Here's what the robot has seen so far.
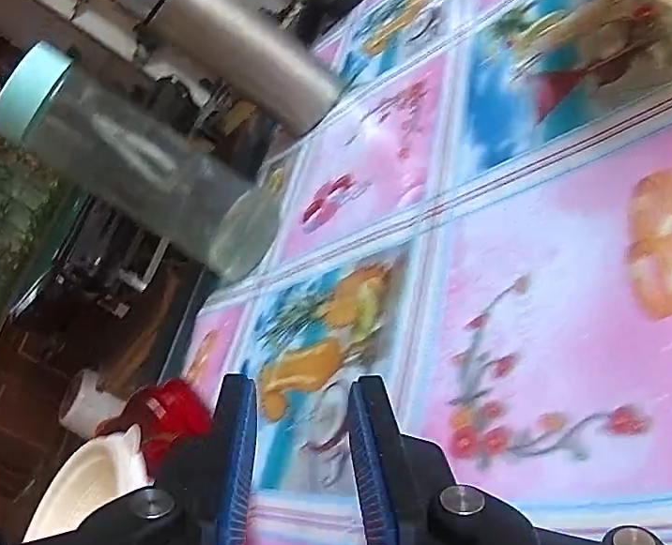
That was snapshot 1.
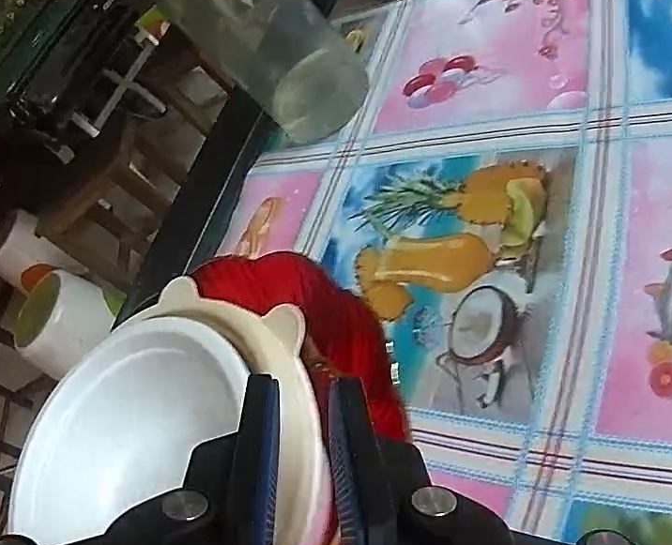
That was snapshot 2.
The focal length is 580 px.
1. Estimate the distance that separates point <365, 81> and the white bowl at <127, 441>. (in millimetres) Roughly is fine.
about 246 mm
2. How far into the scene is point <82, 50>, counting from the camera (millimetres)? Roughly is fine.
about 1499 mm
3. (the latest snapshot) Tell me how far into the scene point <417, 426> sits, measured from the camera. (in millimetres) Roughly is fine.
about 218 mm
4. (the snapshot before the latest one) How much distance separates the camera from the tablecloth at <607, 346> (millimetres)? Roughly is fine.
about 163 mm
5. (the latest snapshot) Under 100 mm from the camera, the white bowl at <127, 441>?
no
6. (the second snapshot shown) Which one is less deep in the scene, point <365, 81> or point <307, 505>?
point <307, 505>
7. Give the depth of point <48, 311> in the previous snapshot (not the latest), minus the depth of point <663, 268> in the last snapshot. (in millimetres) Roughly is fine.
1746 mm
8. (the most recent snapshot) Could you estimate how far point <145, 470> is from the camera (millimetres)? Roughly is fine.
about 226 mm
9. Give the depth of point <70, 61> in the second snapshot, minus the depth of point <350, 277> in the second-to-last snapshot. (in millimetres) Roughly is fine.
1168 mm
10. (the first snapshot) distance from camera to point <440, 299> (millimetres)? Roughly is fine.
about 237 mm
